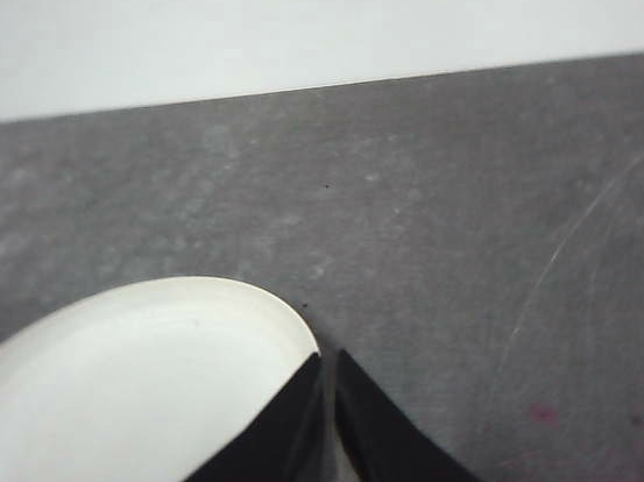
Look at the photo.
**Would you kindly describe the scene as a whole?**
A worn, dark grey surface with a pale scratch and a few reddish marks fills most of the view, and a white area lies beyond its far edge. A smooth, round white object rests at the lower left, partly out of view. The dark jaws of a gripper extend into the image from the bottom.

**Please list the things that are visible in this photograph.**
The photograph shows a round white object resembling a plate, a dark grey surface, a pale area beyond it, and the dark jaws of a gripper.

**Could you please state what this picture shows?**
The picture shows a round white dish-like object on a dark grey surface, with dark gripper jaws at the lower edge.

**What's the z-distance of pixel 601,61 from the camera? Tell me briefly.**
58.7 centimeters from the camera.

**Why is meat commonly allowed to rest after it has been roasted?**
Resting allows the meat to retain more of its juices when it is carved.

**Determine the distance from pixel 521,196 to the white plate at 120,402. Tell me briefly.**
Somewhere around 29.6 centimeters.

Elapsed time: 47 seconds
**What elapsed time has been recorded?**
The recorded elapsed time is 47 seconds.

